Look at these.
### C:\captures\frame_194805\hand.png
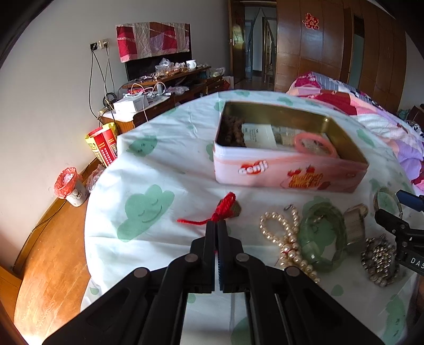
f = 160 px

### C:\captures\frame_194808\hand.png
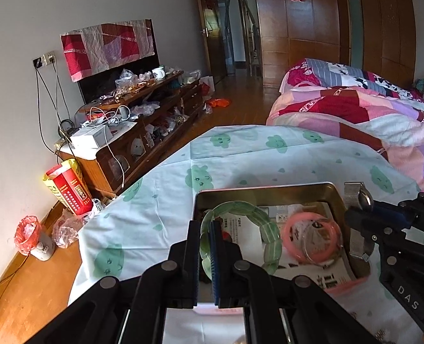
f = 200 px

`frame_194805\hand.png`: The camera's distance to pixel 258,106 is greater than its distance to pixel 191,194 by 0.093 m.
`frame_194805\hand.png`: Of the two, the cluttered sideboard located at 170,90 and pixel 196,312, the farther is the cluttered sideboard located at 170,90.
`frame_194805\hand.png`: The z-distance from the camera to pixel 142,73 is 1.108 m.
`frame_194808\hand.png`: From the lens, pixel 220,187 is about 0.329 m away.
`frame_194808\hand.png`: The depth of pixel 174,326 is 0.157 m.
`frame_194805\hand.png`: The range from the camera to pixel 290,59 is 2.016 m.
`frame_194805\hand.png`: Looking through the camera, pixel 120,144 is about 0.230 m away.
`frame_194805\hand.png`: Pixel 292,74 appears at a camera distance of 2.213 m.
